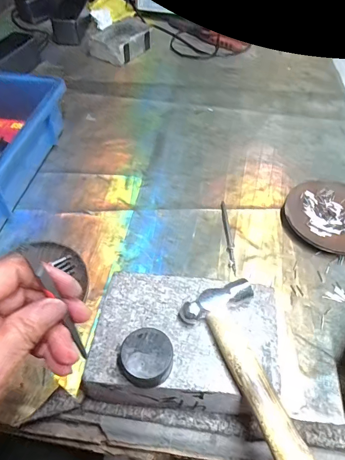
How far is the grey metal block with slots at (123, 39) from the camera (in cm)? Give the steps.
Opposite edges: (90, 55), (150, 28)
Physical size parallel to the image plane ≈ 13.3 cm
Size in pixels = √((150 - 90)² + (55 - 28)²) = 66 px
Focal length ≈ 350 px
Distance = focal length × physical size / size in pixels = 350 × 13.3 / 66 = 70.5 cm
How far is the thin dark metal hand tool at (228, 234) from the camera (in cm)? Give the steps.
Opposite edges: (223, 201), (234, 275)
Physical size parallel to the image plane ≈ 8.9 cm
Size in pixels = √((234 - 223)² + (275 - 201)²) = 75 px
Distance = focal length × physical size / size in pixels = 350 × 8.9 / 75 = 41.5 cm
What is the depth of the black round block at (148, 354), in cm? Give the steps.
Opposite edges: (145, 327), (145, 388)
Physical size parallel to the image plane ≈ 4.5 cm
Size in pixels = 388 - 327 = 61 px
Distance = focal length × physical size / size in pixels = 350 × 4.5 / 61 = 25.8 cm
